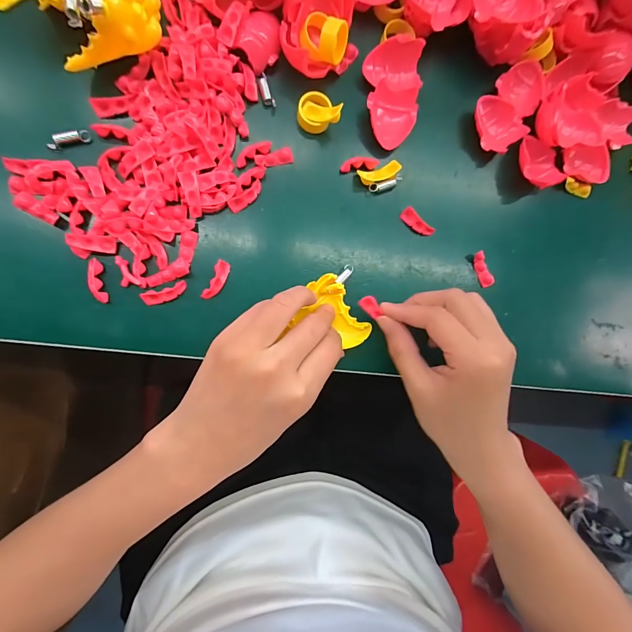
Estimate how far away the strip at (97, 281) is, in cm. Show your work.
Edge pixels: (93, 257), (101, 303)
Real size ≈ 3.1 cm
Size in the image = √((101 - 93)² + (303 - 257)²) = 47 px
Focal length ≈ 340 px
Depth = focal length · real size / size in the image = 340 · 3.1 / 47 = 22.4 cm
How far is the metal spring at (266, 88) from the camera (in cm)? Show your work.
Edge pixels: (262, 73), (274, 107)
Real size ≈ 2.6 cm
Size in the image = √((274 - 262)² + (107 - 73)²) = 36 px
Depth = focal length · real size / size in the image = 340 · 2.6 / 36 = 24.6 cm
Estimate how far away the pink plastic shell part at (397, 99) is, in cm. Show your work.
Edge pixels: (395, 35), (386, 150)
Real size ≈ 8.7 cm
Size in the image = √((395 - 386)² + (150 - 35)²) = 115 px
Depth = focal length · real size / size in the image = 340 · 8.7 / 115 = 25.7 cm
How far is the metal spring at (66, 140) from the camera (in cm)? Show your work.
Edge pixels: (46, 144), (91, 135)
Real size ≈ 3.0 cm
Size in the image = √((91 - 46)² + (144 - 135)²) = 46 px
Depth = focal length · real size / size in the image = 340 · 3.0 / 46 = 22.2 cm
